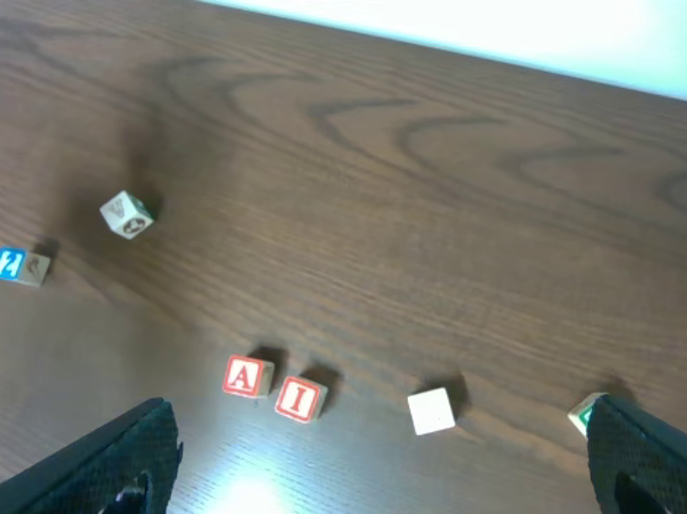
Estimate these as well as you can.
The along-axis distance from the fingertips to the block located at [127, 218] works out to 35.2 cm.
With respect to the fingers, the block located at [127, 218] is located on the left.
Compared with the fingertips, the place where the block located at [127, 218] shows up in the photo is higher.
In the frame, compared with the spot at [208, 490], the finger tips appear higher.
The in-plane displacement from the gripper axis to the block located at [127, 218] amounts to 23.8 cm left and 7.9 cm down.
